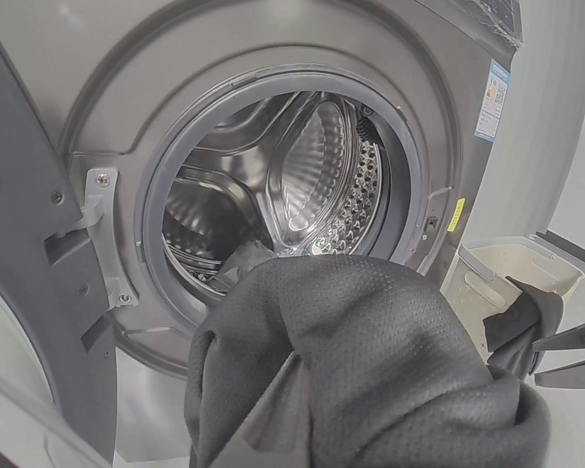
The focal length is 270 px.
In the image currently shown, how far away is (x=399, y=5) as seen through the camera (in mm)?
179

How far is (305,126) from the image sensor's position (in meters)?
0.52

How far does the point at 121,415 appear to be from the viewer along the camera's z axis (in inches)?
11.60

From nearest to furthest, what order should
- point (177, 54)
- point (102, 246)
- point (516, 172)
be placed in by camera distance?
point (177, 54)
point (102, 246)
point (516, 172)

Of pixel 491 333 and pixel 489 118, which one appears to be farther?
pixel 491 333

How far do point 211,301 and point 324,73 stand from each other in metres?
0.28

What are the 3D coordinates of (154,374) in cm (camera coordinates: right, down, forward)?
(-16.0, 16.3, 27.7)

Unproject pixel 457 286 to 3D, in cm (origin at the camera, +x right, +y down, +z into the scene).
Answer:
(39.3, 13.4, 56.9)

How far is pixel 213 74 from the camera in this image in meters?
0.18

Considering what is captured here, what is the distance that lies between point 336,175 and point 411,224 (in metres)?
0.31

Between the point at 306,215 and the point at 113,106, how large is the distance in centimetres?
49.5

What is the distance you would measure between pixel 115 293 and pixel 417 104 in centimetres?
35.3

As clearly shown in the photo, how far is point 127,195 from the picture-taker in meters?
0.19

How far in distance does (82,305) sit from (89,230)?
0.06m

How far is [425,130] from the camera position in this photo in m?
0.27

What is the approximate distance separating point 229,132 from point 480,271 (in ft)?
1.95

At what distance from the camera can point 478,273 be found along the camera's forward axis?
0.51 m

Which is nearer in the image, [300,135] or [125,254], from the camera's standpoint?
[125,254]

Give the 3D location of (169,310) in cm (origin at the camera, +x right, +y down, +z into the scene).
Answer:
(-12.2, 7.6, 25.1)

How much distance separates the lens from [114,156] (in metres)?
0.18

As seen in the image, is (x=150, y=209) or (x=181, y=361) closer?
(x=150, y=209)

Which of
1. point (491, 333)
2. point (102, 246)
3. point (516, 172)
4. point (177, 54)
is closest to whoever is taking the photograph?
point (177, 54)

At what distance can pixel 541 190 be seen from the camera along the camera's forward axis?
1403 millimetres
